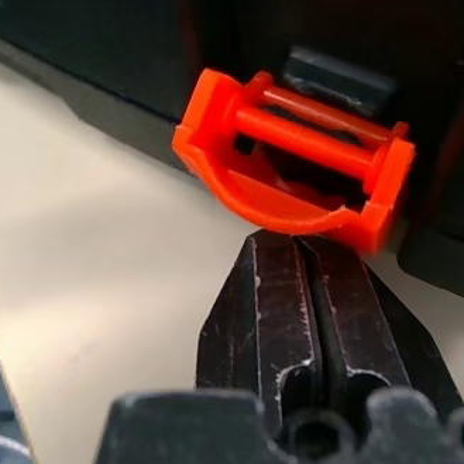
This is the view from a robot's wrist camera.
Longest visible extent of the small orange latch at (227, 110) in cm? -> 2.7 cm
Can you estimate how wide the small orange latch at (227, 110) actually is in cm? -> 1.7 cm
